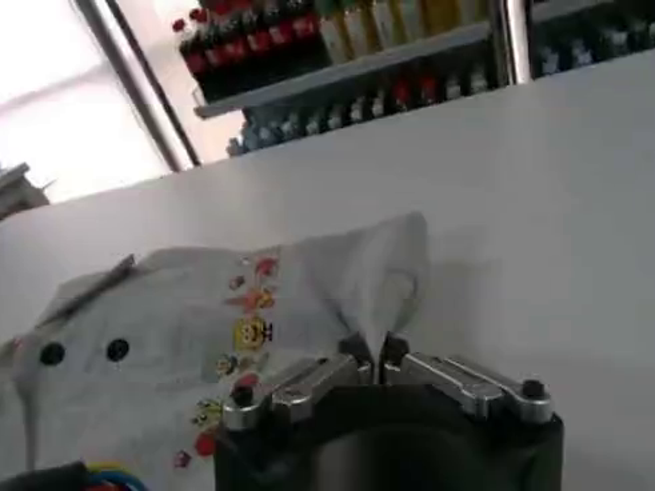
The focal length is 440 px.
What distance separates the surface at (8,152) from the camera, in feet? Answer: approx. 8.5 feet
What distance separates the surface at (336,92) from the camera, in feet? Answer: approx. 4.9 feet
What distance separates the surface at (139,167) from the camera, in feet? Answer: approx. 7.9 feet
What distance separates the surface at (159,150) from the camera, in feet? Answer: approx. 7.4 feet
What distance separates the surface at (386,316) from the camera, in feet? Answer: approx. 0.7 feet
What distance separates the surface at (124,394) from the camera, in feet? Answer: approx. 0.9 feet
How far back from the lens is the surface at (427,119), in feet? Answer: approx. 1.6 feet
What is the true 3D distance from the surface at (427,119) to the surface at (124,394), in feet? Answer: approx. 1.3 feet
